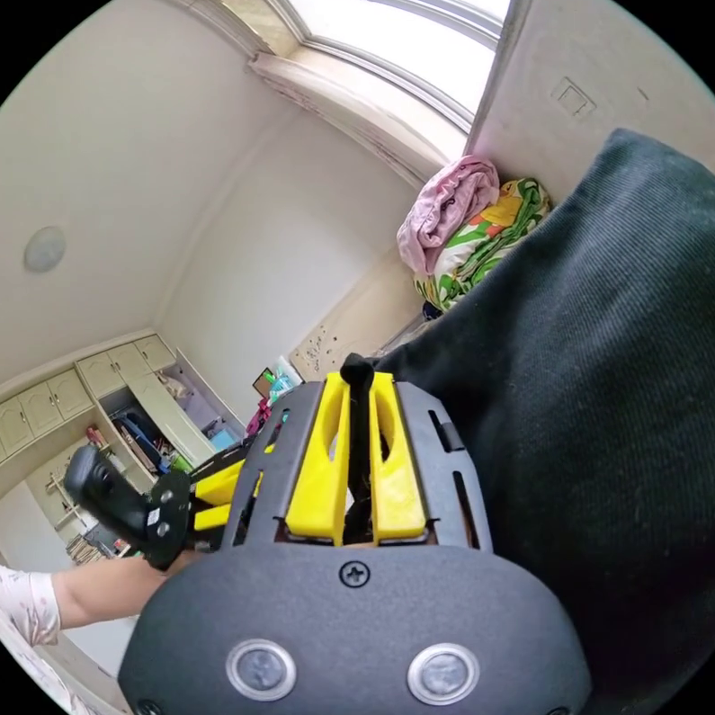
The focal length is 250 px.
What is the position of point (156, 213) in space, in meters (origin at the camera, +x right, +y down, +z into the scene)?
(-1.982, -1.501, 1.853)

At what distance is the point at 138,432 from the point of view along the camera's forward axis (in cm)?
213.3

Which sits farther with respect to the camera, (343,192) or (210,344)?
(210,344)

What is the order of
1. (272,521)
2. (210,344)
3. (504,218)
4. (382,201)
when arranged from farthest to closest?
(210,344)
(382,201)
(504,218)
(272,521)

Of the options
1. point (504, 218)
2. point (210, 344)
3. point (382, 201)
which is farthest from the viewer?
point (210, 344)

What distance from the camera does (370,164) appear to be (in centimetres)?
204.7

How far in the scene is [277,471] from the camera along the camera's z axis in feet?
0.228

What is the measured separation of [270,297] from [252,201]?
3.659 feet

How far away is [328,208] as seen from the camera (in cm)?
225.3

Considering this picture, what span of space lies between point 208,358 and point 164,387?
0.715m

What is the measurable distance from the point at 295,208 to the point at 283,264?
1.964 ft

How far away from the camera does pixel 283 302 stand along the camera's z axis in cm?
258.6

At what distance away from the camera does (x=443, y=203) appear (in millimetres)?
980

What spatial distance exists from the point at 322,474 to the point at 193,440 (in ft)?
10.869

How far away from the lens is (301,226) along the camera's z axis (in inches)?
92.58

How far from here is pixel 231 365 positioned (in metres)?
2.903

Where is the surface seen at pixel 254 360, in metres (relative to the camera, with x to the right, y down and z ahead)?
(-1.192, 0.014, 2.815)

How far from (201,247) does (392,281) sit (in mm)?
2328

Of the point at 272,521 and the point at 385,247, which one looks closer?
the point at 272,521

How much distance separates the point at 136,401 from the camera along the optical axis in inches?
93.73

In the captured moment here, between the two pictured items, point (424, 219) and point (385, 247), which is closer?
point (424, 219)

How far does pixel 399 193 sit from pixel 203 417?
11.387ft

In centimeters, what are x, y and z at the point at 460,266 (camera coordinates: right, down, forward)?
(40.8, -36.6, 93.5)
